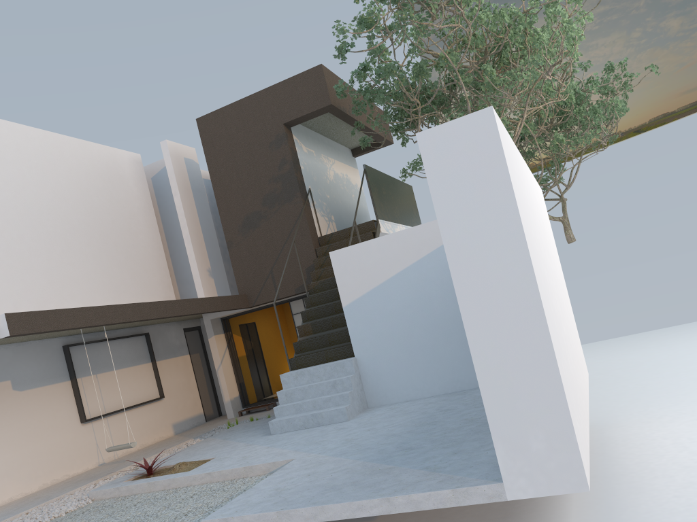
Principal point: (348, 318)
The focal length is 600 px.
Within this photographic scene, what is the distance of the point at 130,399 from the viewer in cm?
1073

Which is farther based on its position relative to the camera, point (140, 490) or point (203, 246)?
point (203, 246)

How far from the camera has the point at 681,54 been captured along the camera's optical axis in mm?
17335

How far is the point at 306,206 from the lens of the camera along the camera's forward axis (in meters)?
10.9

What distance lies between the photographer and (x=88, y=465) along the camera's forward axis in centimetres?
961

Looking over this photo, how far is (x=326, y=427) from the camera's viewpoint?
7.62 meters

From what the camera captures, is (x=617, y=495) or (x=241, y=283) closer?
(x=617, y=495)

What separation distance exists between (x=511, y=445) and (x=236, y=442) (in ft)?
17.2

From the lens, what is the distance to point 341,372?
829 cm

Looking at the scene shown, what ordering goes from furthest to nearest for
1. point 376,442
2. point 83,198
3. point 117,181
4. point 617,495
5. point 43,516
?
point 117,181 → point 83,198 → point 43,516 → point 376,442 → point 617,495

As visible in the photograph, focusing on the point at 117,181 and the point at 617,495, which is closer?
the point at 617,495

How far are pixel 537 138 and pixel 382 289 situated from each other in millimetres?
8080

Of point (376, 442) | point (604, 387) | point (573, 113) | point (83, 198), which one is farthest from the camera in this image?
point (573, 113)

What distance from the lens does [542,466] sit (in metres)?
3.63

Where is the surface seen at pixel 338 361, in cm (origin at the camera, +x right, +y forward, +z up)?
(-14, 843, -61)

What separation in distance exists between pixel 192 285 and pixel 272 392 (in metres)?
2.99

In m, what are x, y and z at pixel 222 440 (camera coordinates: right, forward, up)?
(-1.82, 8.72, -1.79)

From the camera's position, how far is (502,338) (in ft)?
12.0

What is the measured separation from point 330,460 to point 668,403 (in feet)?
15.4

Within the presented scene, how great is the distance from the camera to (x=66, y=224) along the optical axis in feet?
34.0

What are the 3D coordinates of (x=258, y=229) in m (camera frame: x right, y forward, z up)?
(-1.67, 11.20, 1.65)

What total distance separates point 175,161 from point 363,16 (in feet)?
21.1

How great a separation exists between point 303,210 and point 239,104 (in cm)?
242
